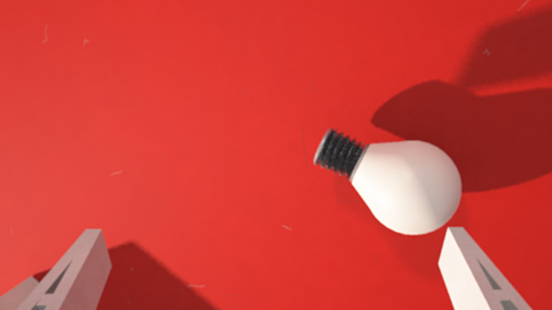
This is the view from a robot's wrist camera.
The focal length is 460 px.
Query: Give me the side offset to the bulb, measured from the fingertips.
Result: The side offset from the fingertips to the bulb works out to 3.0 cm to the right.
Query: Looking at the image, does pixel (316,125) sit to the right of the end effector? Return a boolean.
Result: true
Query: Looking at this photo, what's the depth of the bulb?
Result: The bulb is at a depth of 11.4 cm.
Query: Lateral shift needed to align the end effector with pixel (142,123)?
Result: Relative to the jaws, the side-to-side position of pixel (142,123) is 4.8 cm to the left.
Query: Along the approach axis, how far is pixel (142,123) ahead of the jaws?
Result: The along-axis distance from the fingertips to pixel (142,123) works out to 5.8 cm.
